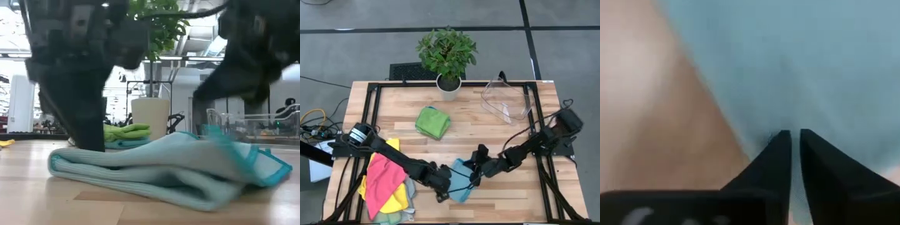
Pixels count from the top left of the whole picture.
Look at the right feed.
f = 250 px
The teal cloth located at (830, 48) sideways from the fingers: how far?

It's 1.9 centimeters right.

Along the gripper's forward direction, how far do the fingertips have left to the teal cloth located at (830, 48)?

Still 2.4 centimeters.

